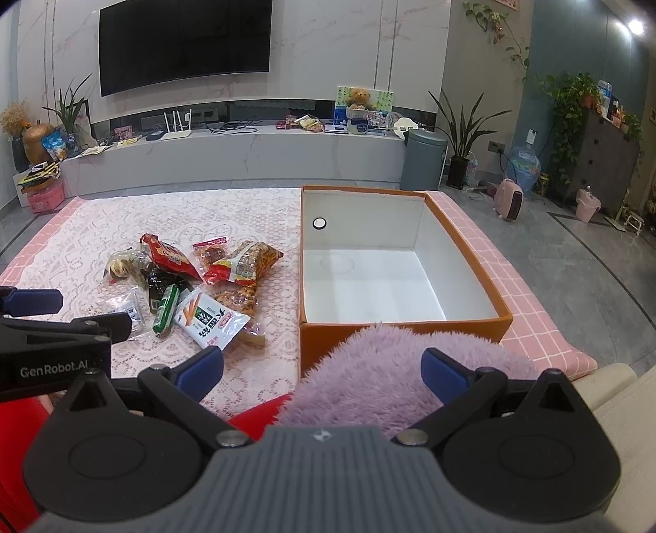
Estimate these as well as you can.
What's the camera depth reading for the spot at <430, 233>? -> Around 18.6 inches.
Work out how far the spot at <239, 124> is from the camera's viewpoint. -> Around 71.8 inches.
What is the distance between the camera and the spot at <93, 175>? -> Around 63.7 inches.
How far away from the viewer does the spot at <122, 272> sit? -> Around 17.3 inches.
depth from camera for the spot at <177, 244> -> Around 20.9 inches.
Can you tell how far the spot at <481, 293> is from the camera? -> Around 12.6 inches.
